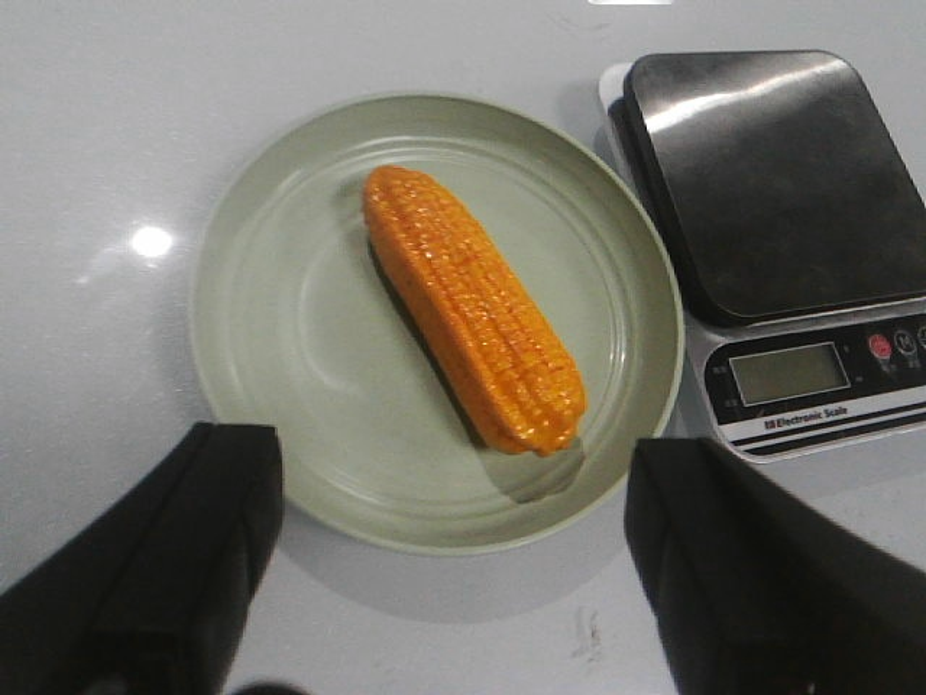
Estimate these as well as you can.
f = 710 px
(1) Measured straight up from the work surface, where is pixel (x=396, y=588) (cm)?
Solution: Its height is 0.0 centimetres.
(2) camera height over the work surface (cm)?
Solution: The camera is at 27.9 centimetres.
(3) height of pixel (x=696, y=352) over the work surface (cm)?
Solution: It's 2.4 centimetres up.
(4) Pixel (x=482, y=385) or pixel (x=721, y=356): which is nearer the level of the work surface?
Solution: It's pixel (x=721, y=356).
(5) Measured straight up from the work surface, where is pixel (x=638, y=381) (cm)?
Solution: Its height is 1.8 centimetres.
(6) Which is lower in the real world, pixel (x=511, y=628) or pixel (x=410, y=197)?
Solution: Pixel (x=511, y=628) is lower.
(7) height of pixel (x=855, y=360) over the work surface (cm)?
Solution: It's 2.4 centimetres up.
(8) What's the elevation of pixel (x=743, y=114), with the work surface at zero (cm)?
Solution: It's 3.8 centimetres up.
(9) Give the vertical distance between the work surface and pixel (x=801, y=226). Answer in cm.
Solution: It's 3.8 centimetres up.
